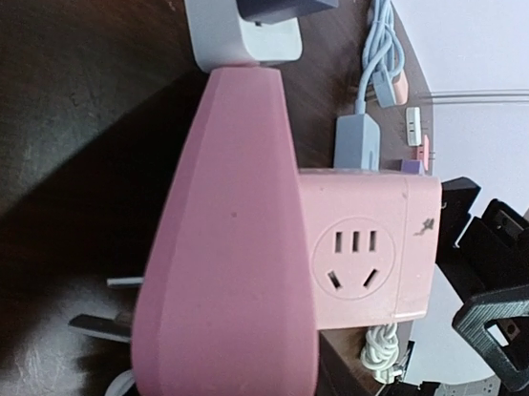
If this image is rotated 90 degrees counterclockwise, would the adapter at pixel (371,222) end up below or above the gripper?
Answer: above
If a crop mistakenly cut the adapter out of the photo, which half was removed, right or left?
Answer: right
